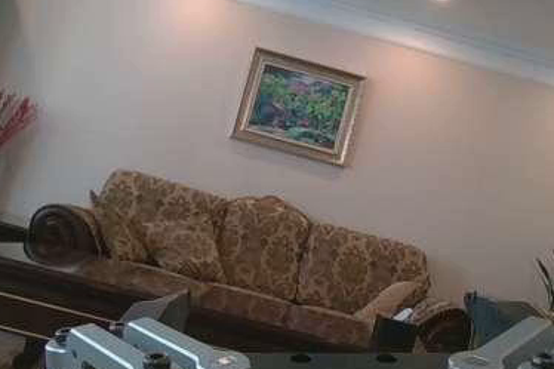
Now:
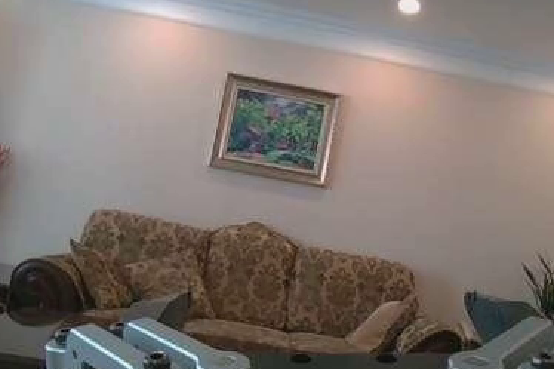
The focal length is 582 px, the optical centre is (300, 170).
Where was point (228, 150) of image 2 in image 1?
[251, 123]
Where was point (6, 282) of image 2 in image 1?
[26, 225]
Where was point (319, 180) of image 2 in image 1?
[338, 159]
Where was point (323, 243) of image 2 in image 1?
[338, 221]
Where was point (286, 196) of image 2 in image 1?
[305, 173]
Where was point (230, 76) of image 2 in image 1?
[257, 51]
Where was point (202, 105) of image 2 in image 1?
[228, 78]
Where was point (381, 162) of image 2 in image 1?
[401, 147]
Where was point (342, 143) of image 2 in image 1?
[364, 125]
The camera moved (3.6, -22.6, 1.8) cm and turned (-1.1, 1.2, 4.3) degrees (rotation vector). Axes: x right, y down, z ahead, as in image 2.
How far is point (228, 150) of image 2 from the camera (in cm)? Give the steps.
In image 1: (251, 123)
Lens distortion: small
Corrected for the turn = (251, 123) rotated by (1.1, -1.2, -4.3) degrees = (235, 116)
Disparity in y = 116 - 150 = -34 px
Pixels from centre = 116 - 170 = -54 px
Depth = (focal length * move down - pixels from centre * move ahead) / disparity = (582 * (-22.6) - (-54) * 1.8) / (-34) = (-13153.2 - (-97.2)) / (-34) = -13056 / (-34) = 384.0 cm
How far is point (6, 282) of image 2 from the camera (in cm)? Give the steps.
In image 1: (26, 225)
Lens distortion: small
Corrected for the turn = (26, 225) rotated by (1.1, -1.2, -4.3) degrees = (16, 235)
Disparity in y = 235 - 282 = -47 px
Pixels from centre = 235 - 170 = 65 px
Depth = (focal length * move down - pixels from centre * move ahead) / disparity = (582 * (-22.6) - 65 * 1.8) / (-47) = (-13153.2 - 117) / (-47) = -13270.2 / (-47) = 282.3 cm
